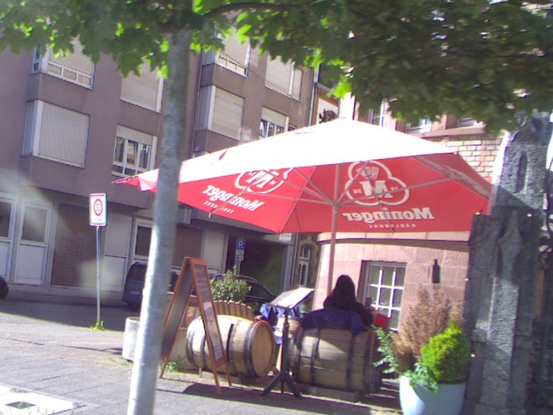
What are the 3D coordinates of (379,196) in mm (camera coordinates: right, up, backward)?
(1434, 127, -9399)

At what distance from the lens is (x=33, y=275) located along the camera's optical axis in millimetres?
21919

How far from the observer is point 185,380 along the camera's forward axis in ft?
22.6

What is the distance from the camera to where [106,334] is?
12.8 m

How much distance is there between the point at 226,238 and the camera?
3010 centimetres

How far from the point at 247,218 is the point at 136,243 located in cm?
1682

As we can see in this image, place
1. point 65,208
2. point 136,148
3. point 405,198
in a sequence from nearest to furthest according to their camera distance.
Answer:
point 405,198, point 65,208, point 136,148

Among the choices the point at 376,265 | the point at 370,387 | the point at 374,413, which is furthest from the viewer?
the point at 376,265

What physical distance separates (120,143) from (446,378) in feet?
68.0

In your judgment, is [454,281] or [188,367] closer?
[188,367]

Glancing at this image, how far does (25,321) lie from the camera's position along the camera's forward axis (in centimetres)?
1382

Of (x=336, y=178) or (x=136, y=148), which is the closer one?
(x=336, y=178)

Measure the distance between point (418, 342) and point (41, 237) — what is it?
19.4 meters

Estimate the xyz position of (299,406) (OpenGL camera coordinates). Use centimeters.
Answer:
(23, -185, -601)

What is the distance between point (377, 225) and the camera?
32.7 ft

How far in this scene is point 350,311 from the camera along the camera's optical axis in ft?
22.7

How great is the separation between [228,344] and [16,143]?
17057 millimetres

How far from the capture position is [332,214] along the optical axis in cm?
1006

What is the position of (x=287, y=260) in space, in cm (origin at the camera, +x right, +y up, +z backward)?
(52, -275, -3387)

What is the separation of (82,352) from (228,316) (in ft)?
8.95

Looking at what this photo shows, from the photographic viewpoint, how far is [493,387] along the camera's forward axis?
557cm

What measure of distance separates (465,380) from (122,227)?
21.1 metres

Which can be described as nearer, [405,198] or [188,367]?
[188,367]
